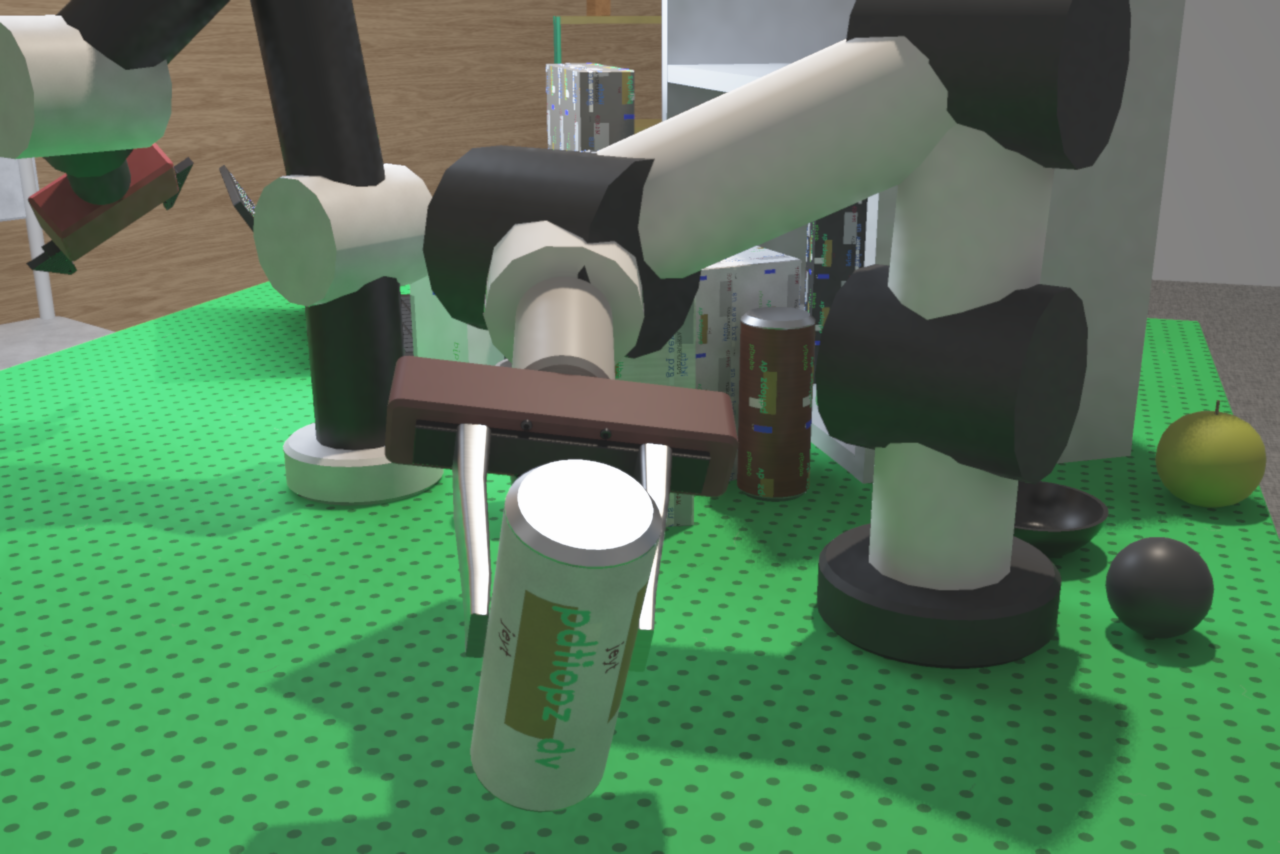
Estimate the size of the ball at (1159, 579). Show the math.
Real size ≈ 5.5 cm
Edges: (1159, 537), (1159, 637)
Apparent size = 637 − 537 = 100 px
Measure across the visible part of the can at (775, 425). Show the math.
Real size ≈ 13.9 cm
Edges: (774, 501), (778, 307)
Apparent size = √((778 − 774)² + (501 − 307)²) = 194 px
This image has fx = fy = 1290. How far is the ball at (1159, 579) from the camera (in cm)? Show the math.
Depth = focal length × real size / apparent size = 1290 × 5.5 / 100 = 71.0 cm
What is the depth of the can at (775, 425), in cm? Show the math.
Depth = focal length × real size / apparent size = 1290 × 13.9 / 194 = 92.4 cm
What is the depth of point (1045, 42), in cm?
60.1
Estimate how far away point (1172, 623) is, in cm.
70.1
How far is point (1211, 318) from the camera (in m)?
4.611
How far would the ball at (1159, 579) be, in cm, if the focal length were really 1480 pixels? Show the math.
Depth = focal length × real size / apparent size = 1480 × 5.5 / 100 = 81.4 cm
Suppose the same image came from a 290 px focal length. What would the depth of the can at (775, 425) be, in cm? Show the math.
Depth = focal length × real size / apparent size = 290 × 13.9 / 194 = 20.8 cm
